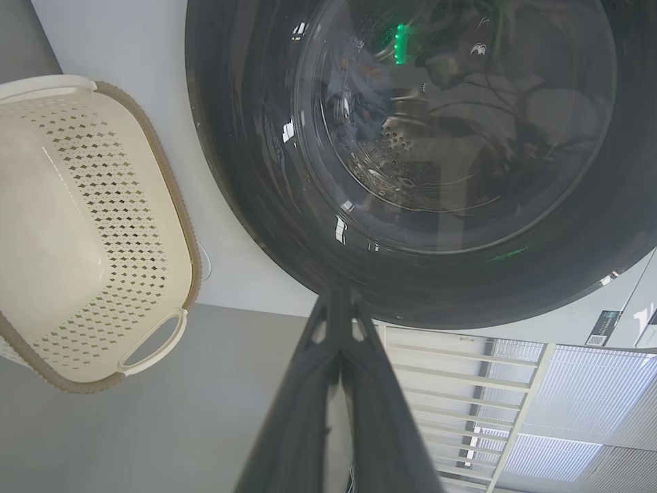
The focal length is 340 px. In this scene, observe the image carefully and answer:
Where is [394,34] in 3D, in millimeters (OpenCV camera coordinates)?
(60, -192, 289)

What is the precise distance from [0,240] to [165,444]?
0.403m

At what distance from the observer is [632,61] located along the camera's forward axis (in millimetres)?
227

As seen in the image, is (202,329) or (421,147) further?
(202,329)

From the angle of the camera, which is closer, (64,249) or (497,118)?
(497,118)

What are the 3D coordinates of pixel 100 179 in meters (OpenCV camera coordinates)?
(-0.284, -0.083, 0.420)

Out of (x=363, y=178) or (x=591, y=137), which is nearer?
(x=591, y=137)

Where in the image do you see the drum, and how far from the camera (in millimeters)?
(393, 147), 352 millimeters

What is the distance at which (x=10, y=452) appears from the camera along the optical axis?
35.1 cm

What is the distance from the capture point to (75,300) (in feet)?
1.455

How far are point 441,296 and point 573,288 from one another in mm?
133

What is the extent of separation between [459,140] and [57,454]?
22.81 inches

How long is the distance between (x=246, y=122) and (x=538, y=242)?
1.047ft

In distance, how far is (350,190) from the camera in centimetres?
39.2

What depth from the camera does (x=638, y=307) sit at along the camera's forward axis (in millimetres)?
359

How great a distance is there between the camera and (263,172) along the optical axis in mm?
350

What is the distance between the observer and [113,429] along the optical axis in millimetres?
470

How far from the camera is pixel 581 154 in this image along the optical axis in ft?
0.915
